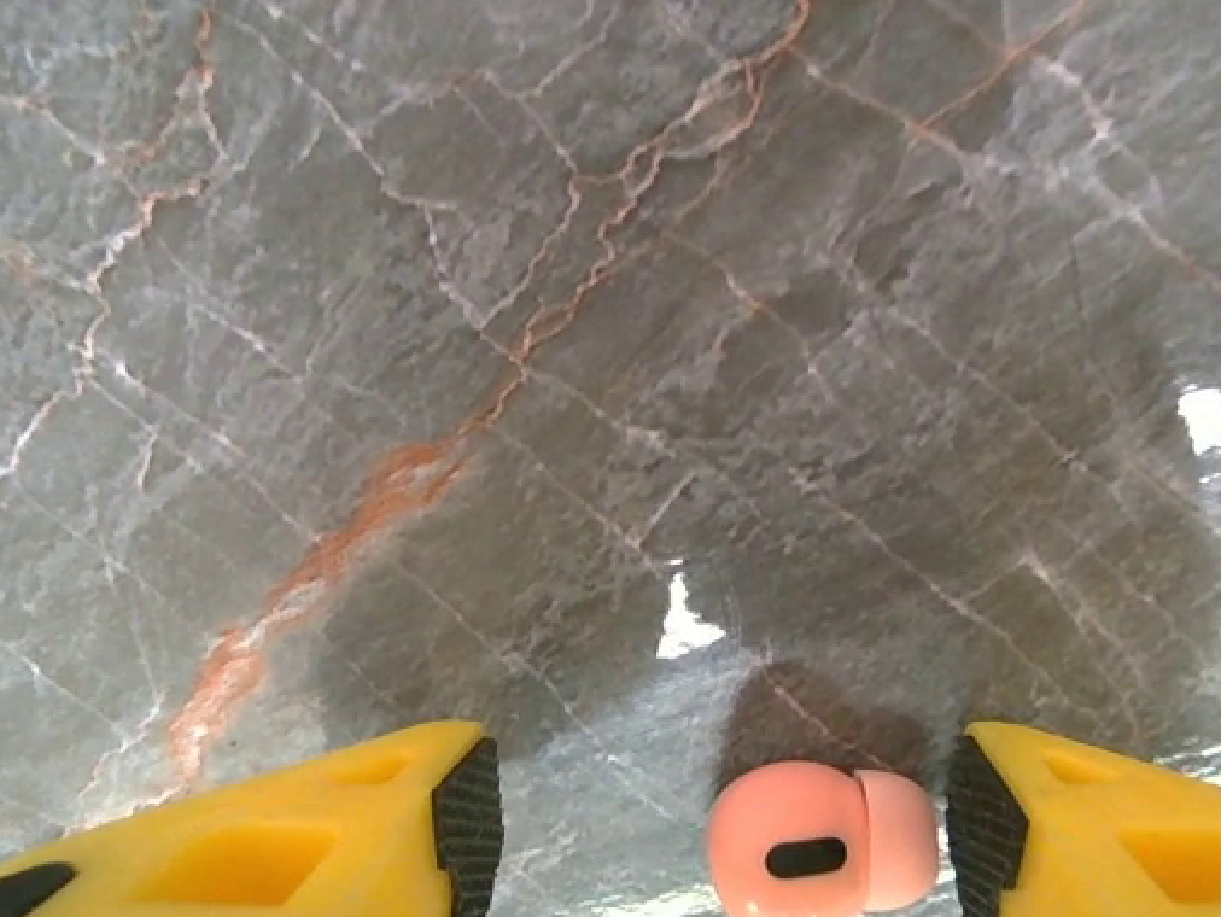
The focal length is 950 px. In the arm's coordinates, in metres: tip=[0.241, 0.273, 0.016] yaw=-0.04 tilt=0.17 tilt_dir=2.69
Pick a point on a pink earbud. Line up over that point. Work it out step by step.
Pink earbud: at (814, 853)
Going straight down, the gripper lands at: (725, 764)
Offset right in the image ≈ 0.009 m
Offset up in the image ≈ -0.001 m
Image right, in the arm's axes = (cos(yaw), sin(yaw)) = (cos(-0.04), sin(-0.04)) = (0.999, -0.040)
Image up, in the arm's axes = (-sin(yaw), cos(yaw)) = (0.040, 0.999)
Move = offset right · image right + offset up · image up = 0.009 · (0.999, -0.040) + (-0.001) · (0.040, 0.999) = (0.009, -0.001) m
New position = tip + move = (0.241, 0.273) + (0.009, -0.001) = (0.250, 0.272) m
Length of the move = √(0.009² + (-0.001)²) = 0.009 m
Lined up already (within 0.02 m)? 0.009 < 0.02, so yes
